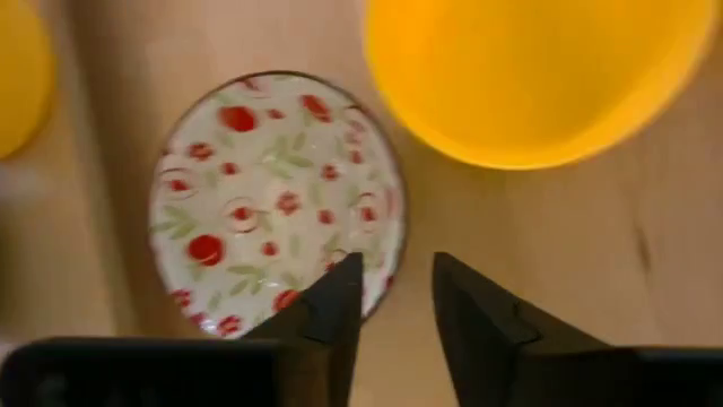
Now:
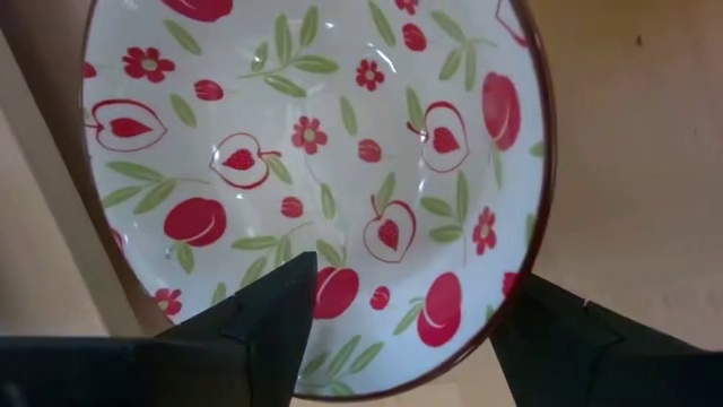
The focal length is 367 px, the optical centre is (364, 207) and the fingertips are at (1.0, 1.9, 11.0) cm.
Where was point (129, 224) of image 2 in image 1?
[166, 245]
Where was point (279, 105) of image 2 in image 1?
[272, 183]
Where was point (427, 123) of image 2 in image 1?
[360, 204]
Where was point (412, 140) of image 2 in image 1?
[351, 213]
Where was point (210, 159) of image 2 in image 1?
[222, 211]
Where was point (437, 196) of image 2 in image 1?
[362, 246]
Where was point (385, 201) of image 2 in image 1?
[331, 249]
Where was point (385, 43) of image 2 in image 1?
[340, 157]
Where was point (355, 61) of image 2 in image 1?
[322, 164]
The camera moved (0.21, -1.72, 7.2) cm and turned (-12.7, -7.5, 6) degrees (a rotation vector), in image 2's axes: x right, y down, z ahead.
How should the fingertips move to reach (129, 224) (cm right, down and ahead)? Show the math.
In image 1: (166, 245)
Lens distortion: small
Without the rotation = (166, 245) rotated by (12.7, 7.5, -6) degrees = (225, 180)
Parallax in x = 225 - 129 = 96 px
Pixels from centre = 225 - 364 = -139 px
Depth = (focal length * move right - pixels from centre * move ahead) / parallax = (367 * 0.21 - (-139) * 7.2) / 96 = (77.07 - (-1000.8)) / 96 = 1077.87 / 96 = 11.2 cm
Right of the camera = (x - centre x) * depth / focal length = (129 - 364) * 11.2 / 367 = -7.2 cm
Down from the camera = (y - centre y) * depth / focal length = (224 - 207) * 11.2 / 367 = 0.5 cm
From the fingertips = (right, down, depth) - fingertips = (-7.2, 0.5, 11.2) - (1.0, 1.9, 11.0) = (-8.2, -1.4, 0.2) cm
Between the fingers? no
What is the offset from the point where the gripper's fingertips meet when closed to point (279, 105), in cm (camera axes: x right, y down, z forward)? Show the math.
In image 1: (272, 183)
Lens distortion: small
Without the rotation = (272, 183) rotated by (12.7, 7.5, -6) degrees = (313, 108)
Parallax in x = 313 - 279 = 34 px
Pixels from centre = 313 - 364 = -51 px
Depth = (focal length * move right - pixels from centre * move ahead) / parallax = (367 * 0.21 - (-51) * 7.2) / 34 = (77.07 - (-367.2)) / 34 = 444.27 / 34 = 13.1 cm
Right of the camera = (x - centre x) * depth / focal length = (279 - 364) * 13.1 / 367 = -3.0 cm
Down from the camera = (y - centre y) * depth / focal length = (105 - 207) * 13.1 / 367 = -3.6 cm
From the fingertips = (right, down, depth) - fingertips = (-3.0, -3.6, 13.1) - (1.0, 1.9, 11.0) = (-4.0, -5.5, 2.1) cm
Between the fingers? no
